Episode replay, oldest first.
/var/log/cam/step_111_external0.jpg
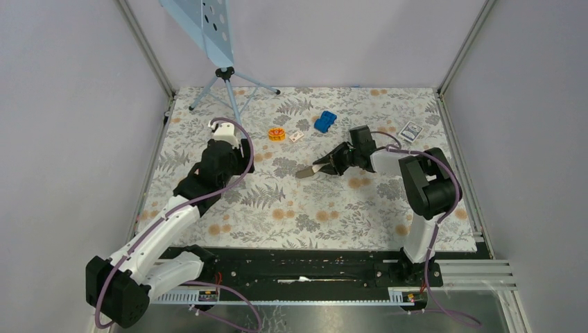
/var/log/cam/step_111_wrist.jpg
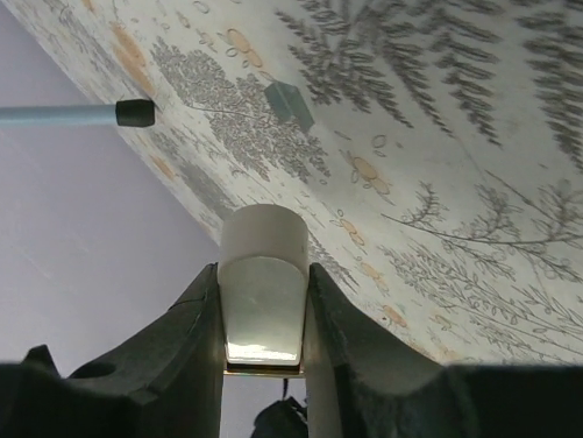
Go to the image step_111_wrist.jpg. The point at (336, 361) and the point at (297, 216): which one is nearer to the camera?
The point at (336, 361)

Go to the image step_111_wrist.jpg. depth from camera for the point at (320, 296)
111 millimeters

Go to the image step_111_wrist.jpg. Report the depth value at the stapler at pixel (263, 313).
125 millimeters

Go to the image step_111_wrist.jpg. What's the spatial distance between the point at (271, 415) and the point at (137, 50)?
437 millimeters

